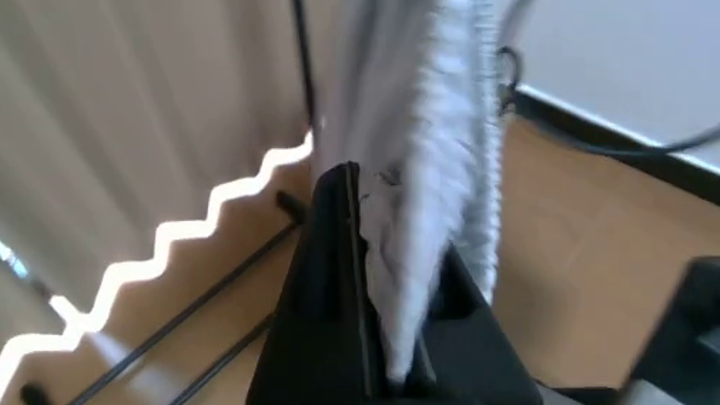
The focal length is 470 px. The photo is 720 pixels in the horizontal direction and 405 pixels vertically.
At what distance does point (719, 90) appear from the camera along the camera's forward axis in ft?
3.779

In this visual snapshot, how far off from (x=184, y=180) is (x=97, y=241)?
9.39 inches

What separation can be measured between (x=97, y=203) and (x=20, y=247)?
163 millimetres

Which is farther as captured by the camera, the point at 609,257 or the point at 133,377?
the point at 609,257

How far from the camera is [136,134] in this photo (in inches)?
37.14

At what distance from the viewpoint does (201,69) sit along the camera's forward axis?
0.980 metres

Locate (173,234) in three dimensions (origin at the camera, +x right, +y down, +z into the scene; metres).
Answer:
(-0.491, 0.083, 1.185)

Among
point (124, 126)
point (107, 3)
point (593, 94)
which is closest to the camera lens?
point (107, 3)

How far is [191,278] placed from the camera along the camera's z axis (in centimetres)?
115.1

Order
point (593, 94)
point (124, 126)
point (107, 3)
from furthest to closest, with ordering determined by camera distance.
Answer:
point (593, 94) → point (124, 126) → point (107, 3)

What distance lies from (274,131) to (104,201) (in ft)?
1.565

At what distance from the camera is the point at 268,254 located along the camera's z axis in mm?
1197

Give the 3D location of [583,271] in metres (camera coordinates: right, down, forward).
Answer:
(0.537, 0.167, 1.161)

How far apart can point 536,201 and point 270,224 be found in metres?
0.726

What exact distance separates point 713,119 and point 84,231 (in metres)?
1.511

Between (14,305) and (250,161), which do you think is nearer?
(14,305)

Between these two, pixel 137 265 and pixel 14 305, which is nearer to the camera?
pixel 14 305

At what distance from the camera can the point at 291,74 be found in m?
1.201

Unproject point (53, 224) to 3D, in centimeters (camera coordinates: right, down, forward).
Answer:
(-63.0, 4.5, 90.9)

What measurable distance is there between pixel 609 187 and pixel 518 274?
41.3cm

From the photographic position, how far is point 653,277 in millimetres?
1155

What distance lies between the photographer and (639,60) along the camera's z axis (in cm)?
123.8

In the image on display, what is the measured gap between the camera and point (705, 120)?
1212 millimetres
